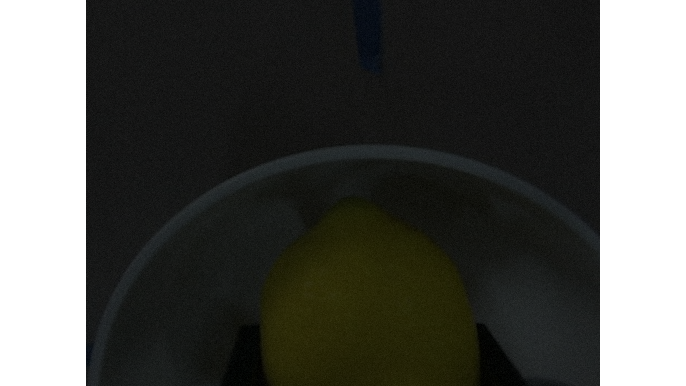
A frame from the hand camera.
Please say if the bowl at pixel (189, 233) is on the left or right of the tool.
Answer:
left
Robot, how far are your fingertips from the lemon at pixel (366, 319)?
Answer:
about 0.038 metres
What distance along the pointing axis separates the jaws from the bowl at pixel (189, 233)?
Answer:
about 0.015 metres
